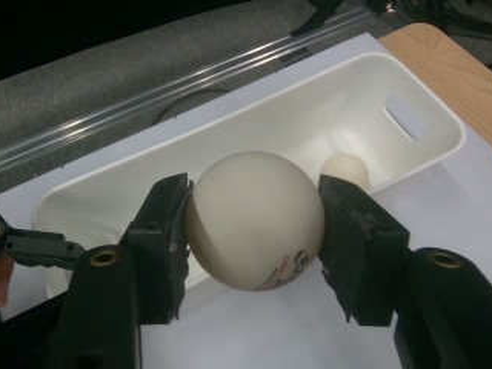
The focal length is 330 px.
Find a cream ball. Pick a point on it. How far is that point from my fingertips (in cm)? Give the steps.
Where the fingertips would meet: pixel (245, 209), depth ≈ 11.2 cm
Cream ball: pixel (345, 166), depth ≈ 27.0 cm
Forward = object depth − fingertip depth = 27.0 − 11.2 = 15.8 cm
Right of the fingertips ≈ 9.4 cm
Down from the fingertips ≈ -2.3 cm
Straight-line distance = √(forward² + right² + down²) = √(15.8² + 9.4² + (-2.3)²) = 18.5 cm
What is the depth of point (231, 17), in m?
1.349
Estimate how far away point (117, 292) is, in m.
0.060
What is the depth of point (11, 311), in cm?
27.8
